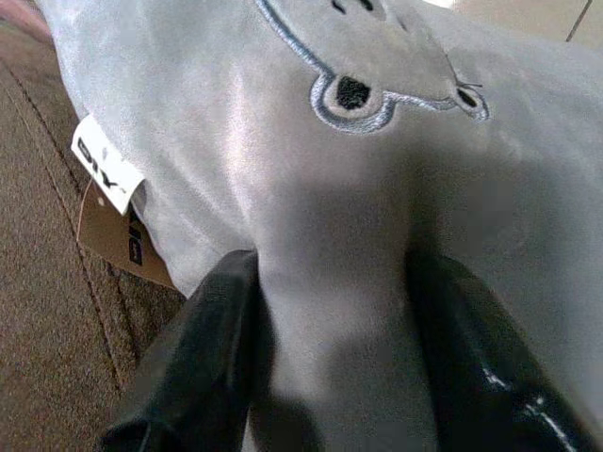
How far does the camera sit from point (161, 233)?
A. 2.6 inches B. 1.4 inches C. 4.7 inches
C
Along the viewing direction, how far away is point (201, 147)?
A. 3.7 inches B. 2.6 inches
A
Estimate how far from the lens point (505, 327) is.
A. 2.6 inches B. 10.3 inches C. 1.3 inches D. 5.2 inches
A
What's the distance from my viewpoint to point (189, 166)?
A. 3.8 inches B. 2.4 inches C. 6.2 inches
A
What's the spatial distance between point (161, 233) and point (201, 147)?
A. 0.2 inches B. 0.3 inches C. 0.7 inches D. 1.5 inches
D
